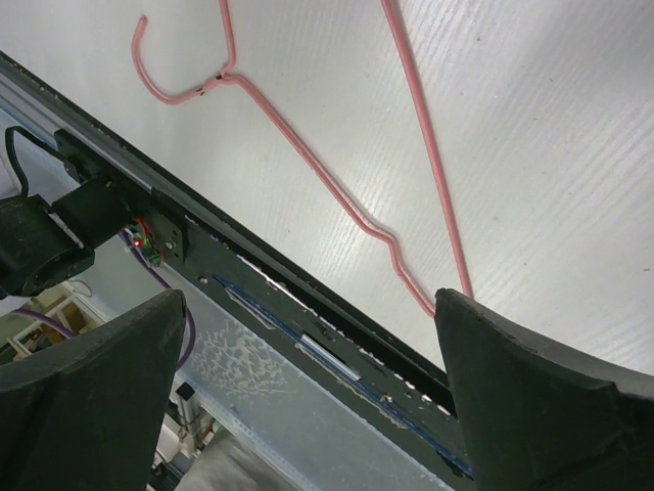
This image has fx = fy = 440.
From this vantage point, how far off is the spot at pixel (x=221, y=275), in inches? A rough figure will do.
18 inches
From where the camera stands, is the spot at pixel (x=297, y=403) or the spot at pixel (x=113, y=201) closer?
The spot at pixel (x=113, y=201)
The spot at pixel (x=637, y=255) or the spot at pixel (x=208, y=47): which one is farther away from the camera?
The spot at pixel (x=208, y=47)
quick check: the spot at pixel (x=365, y=228) or the spot at pixel (x=618, y=100) closer to cam?
The spot at pixel (x=618, y=100)
Distance between the spot at pixel (x=637, y=255) and the spot at pixel (x=618, y=100) please
Use inches. A rough figure will do.
3 inches
Taking depth into account, what's the distance between the spot at pixel (x=221, y=275) and the spot at pixel (x=297, y=403), in inches? A rough figure will do.
8 inches
